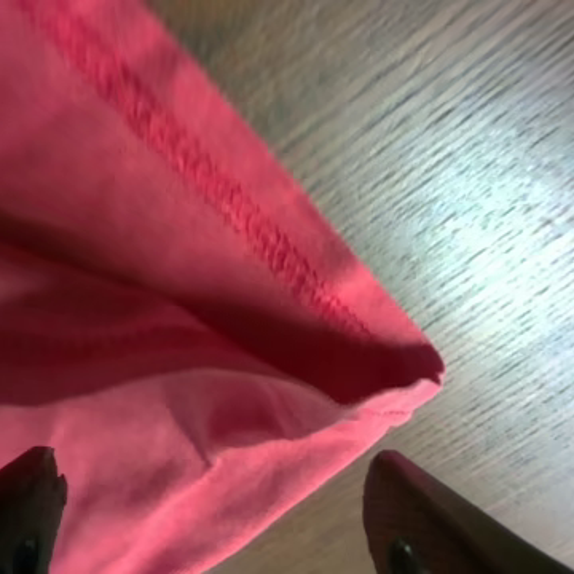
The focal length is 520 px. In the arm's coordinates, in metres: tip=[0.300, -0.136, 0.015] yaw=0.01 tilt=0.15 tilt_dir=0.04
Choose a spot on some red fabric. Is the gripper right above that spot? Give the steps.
Red fabric: pixel (31, 263)
Going straight down, the gripper lands at: (199, 414)
Error right in the image ≈ -0.031 m
Error up in the image ≈ 0.034 m
Image right, in the arm's axes = (cos(yaw), sin(yaw)) = (cos(0.01), sin(0.01)) = (1.000, 0.010)
Image up, in the arm's axes = (-sin(yaw), cos(yaw)) = (-0.010, 1.000)
Move = error right * image right + error up * image up = -0.031 * (1.000, 0.010) + 0.034 * (-0.010, 1.000) = (-0.031, 0.034) m
Target = tip + move = (0.300, -0.136) + (-0.031, 0.034) = (0.269, -0.102) m
Distance to move = sqrt((-0.031)^2 + 0.034^2) = 0.046 m
Lined up (within 0.02 m)? 0.046 >= 0.02, so no
